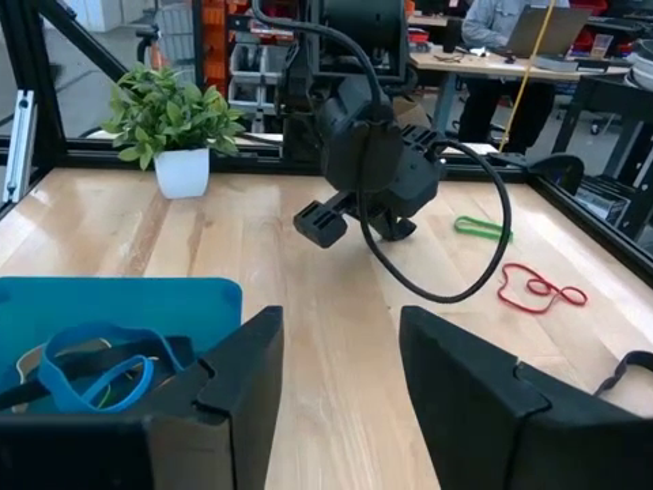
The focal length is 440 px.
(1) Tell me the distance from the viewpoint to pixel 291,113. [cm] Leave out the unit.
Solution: 61.5
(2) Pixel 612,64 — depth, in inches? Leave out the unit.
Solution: 88.6
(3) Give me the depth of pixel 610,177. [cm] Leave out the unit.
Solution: 195.8
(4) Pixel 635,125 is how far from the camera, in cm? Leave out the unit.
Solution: 233.0
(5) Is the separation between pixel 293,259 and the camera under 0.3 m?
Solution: No.
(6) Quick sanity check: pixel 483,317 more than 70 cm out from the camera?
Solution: No.
